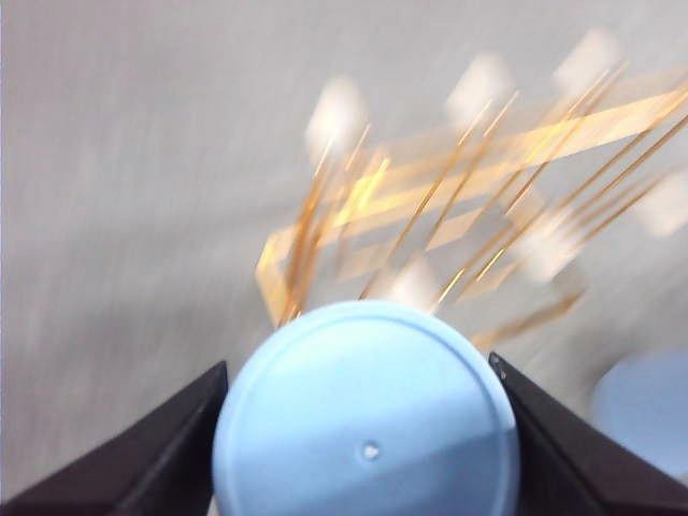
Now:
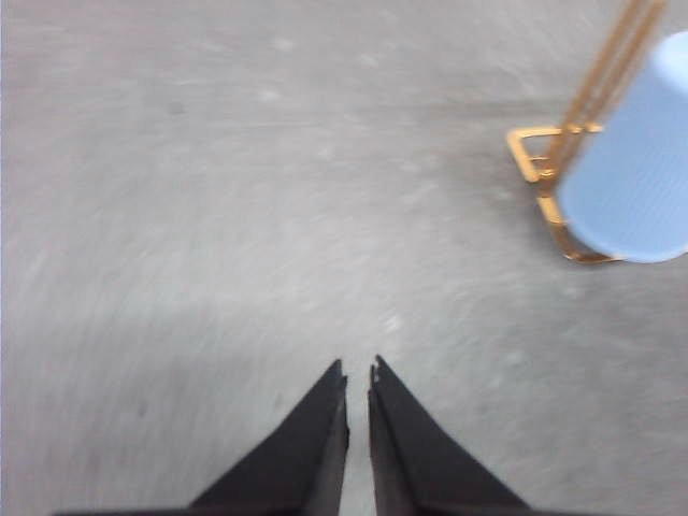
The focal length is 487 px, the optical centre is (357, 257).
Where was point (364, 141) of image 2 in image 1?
[77, 312]
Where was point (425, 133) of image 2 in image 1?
[154, 282]
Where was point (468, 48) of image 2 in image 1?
[203, 144]
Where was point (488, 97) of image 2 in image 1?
[228, 212]
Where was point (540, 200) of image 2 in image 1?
hidden
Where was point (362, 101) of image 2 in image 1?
[72, 250]
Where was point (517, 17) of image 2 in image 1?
[259, 89]
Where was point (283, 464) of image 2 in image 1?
on the gripper
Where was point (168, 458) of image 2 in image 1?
out of view
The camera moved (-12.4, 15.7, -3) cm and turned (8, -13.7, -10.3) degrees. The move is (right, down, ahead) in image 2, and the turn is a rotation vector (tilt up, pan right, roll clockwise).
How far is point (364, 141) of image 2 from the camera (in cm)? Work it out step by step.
Match in image 1: (77, 312)
Lens distortion: small
With the camera's turn undone = (77, 312) rotated by (-8, 13.7, 10.3) degrees = (201, 336)
Disparity in y = 336 - 141 = 195 px
Pixels from centre = 336 - 257 = 79 px
Depth = (focal length · move down - pixels from centre · move ahead) / disparity = (487 · 15.7 - 79 · (-3)) / 195 = (7645.9 - (-237)) / 195 = 7882.9 / 195 = 40.4 cm
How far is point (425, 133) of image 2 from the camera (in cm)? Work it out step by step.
Match in image 1: (154, 282)
Lens distortion: small
With the camera's turn undone = (154, 282) rotated by (-8, 13.7, 10.3) degrees = (272, 322)
Disparity in y = 322 - 133 = 189 px
Pixels from centre = 322 - 257 = 65 px
Depth = (focal length · move down - pixels from centre · move ahead) / disparity = (487 · 15.7 - 65 · (-3)) / 189 = (7645.9 - (-195)) / 189 = 7840.9 / 189 = 41.5 cm
